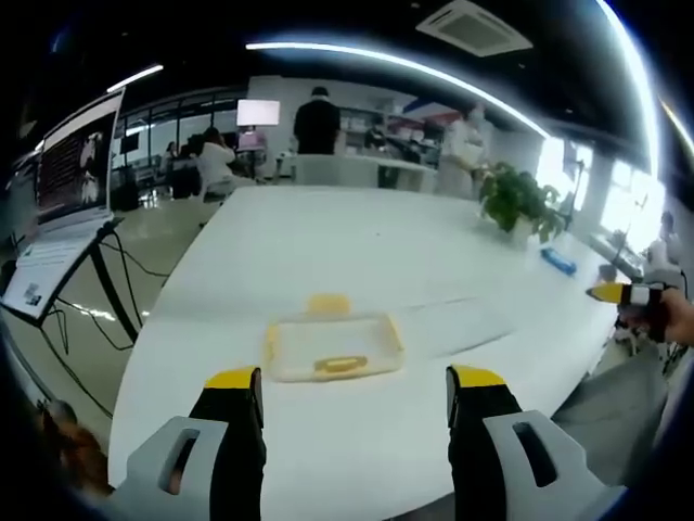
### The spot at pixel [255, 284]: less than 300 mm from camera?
No.

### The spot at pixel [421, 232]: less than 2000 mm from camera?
Yes.

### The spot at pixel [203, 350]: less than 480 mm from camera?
Yes.

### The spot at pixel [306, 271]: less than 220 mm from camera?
No.

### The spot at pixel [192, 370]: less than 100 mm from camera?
No.

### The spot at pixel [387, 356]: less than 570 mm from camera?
Yes.

